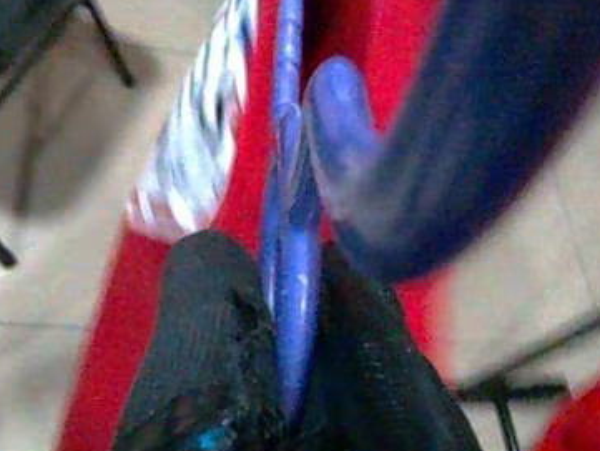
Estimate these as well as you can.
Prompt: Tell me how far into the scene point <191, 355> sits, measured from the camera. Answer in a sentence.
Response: Point <191, 355> lies at roughly 2.5 inches from the camera.

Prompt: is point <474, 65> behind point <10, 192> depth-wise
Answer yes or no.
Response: No

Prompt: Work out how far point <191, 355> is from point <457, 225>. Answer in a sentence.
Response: The segment joining point <191, 355> and point <457, 225> has a length of 1.0 inches.

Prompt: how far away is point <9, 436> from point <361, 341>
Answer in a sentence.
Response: A string stretched from point <361, 341> to point <9, 436> would measure 35.2 inches.

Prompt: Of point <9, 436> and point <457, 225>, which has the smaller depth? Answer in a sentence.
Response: Of point <9, 436> and point <457, 225>, nearest the camera position is point <457, 225>.

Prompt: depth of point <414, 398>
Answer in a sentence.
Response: The camera is separated from point <414, 398> by 2.5 inches.

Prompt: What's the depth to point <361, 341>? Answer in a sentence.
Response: Along the camera's viewing axis, point <361, 341> is 2.7 inches out.

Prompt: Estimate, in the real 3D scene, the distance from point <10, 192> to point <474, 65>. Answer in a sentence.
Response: Going straight from point <10, 192> to point <474, 65> covers 41.4 inches.

